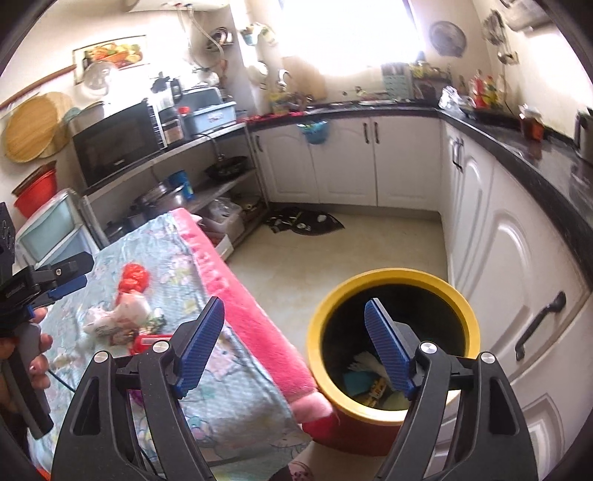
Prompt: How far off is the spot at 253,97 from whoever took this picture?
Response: 157.1 centimeters

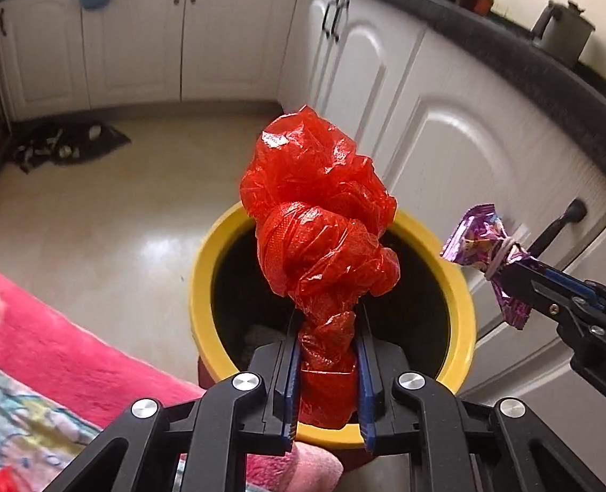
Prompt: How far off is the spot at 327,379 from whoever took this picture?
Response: 9.3 centimeters

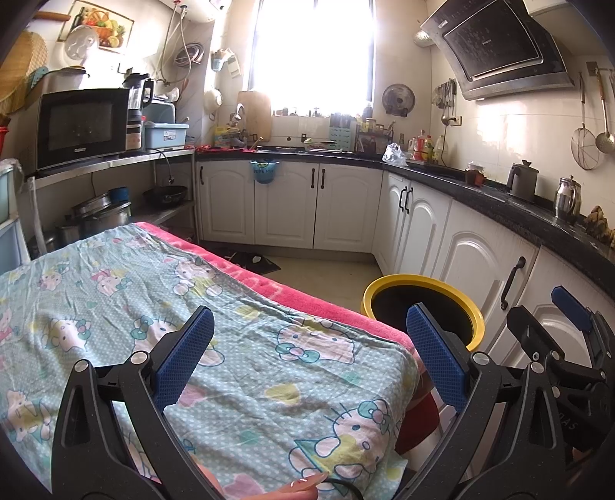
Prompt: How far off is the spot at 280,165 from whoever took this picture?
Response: 142.9 centimeters

